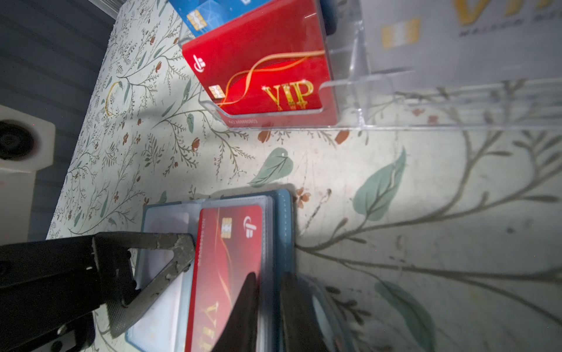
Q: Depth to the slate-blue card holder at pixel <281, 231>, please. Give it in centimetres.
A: 10.4
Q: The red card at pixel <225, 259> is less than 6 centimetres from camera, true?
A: No
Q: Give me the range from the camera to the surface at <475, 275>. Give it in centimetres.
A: 6.7
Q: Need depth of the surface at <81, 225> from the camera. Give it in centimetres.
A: 30.7
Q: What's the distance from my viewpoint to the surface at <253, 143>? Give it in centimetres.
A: 13.9
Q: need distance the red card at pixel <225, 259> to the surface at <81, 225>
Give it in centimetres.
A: 33.5
